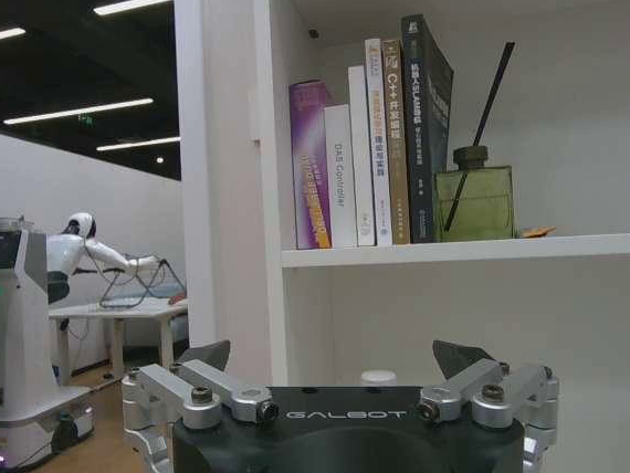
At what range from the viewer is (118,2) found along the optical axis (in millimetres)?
4348

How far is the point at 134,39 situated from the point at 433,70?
17.986ft

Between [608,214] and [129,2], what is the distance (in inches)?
192.74

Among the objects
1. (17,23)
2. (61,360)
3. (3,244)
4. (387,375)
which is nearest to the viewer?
(387,375)

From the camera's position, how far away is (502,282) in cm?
64.3

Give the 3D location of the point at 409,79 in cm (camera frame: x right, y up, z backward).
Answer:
(10.7, 17.8, -50.0)

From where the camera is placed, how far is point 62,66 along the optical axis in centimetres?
597.3

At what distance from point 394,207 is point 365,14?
0.304 m

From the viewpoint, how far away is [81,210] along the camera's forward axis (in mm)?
4176

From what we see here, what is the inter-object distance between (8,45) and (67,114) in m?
1.234

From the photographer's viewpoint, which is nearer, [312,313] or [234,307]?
[312,313]

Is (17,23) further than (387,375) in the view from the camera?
Yes

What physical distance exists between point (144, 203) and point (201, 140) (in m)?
4.574

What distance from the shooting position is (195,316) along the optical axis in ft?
2.507

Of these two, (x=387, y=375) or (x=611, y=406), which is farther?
(x=611, y=406)

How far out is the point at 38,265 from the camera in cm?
236.2

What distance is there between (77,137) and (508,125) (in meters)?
7.145

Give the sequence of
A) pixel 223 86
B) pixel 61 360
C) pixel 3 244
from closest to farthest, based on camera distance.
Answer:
pixel 223 86 → pixel 3 244 → pixel 61 360

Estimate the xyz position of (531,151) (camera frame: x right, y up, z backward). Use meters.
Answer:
(0.313, 0.122, -0.638)

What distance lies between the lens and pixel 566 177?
627mm

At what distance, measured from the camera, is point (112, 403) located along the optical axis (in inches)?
123.62

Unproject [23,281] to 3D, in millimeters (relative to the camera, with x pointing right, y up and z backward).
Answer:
(-1533, -236, -2265)

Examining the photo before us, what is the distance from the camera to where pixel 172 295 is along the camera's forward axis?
3.769 metres
